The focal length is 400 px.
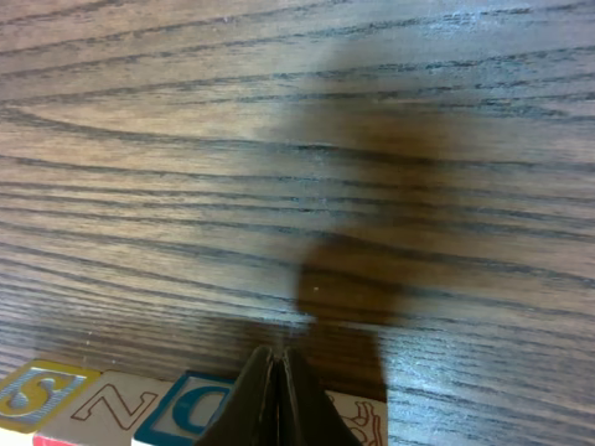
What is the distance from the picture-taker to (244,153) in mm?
103

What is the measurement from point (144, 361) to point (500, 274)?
0.349ft

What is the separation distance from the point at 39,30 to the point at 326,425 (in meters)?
0.123

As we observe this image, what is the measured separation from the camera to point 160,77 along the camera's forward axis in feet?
0.339

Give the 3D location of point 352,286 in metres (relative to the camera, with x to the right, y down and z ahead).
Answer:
(0.014, 0.017, 0.106)

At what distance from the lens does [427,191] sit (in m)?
0.096

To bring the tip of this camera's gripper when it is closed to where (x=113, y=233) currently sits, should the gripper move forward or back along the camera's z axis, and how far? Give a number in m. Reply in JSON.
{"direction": "forward", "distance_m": 0.023}

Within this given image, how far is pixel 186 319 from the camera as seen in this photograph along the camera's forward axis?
0.391 ft

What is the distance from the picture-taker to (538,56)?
86 millimetres

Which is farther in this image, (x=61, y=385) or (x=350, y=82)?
(x=61, y=385)

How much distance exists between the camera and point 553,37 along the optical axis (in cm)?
8.4

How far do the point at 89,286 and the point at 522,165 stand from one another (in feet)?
0.410

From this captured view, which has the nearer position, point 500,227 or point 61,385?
point 500,227

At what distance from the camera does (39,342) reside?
135 mm

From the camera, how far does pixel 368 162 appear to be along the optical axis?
98 mm

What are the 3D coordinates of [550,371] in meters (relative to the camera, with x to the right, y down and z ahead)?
(0.061, 0.036, 0.100)

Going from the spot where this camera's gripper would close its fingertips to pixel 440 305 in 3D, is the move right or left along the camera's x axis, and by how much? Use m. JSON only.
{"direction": "right", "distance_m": 0.041}

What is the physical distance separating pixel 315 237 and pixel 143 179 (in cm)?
5.1

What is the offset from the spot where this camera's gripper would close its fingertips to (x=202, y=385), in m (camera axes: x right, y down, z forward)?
(-0.023, 0.014, 0.023)

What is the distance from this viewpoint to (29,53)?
0.361 feet

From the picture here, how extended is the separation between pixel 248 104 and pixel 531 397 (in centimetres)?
10.1

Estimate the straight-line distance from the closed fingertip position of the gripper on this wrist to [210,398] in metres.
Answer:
0.030

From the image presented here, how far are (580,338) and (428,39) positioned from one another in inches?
3.05

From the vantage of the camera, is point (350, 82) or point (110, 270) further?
point (110, 270)

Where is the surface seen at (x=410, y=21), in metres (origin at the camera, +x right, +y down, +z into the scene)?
(0.025, -0.044, 0.089)
